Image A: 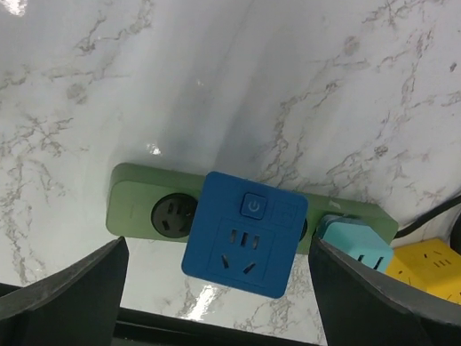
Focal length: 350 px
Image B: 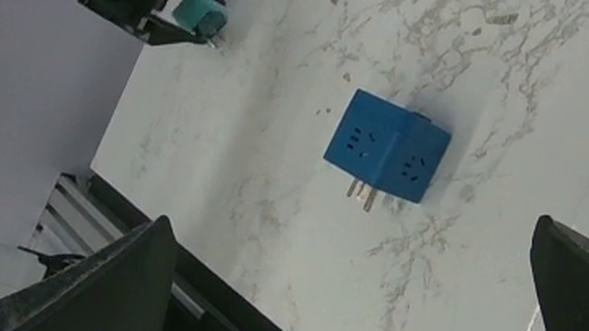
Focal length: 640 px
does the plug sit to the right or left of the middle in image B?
right
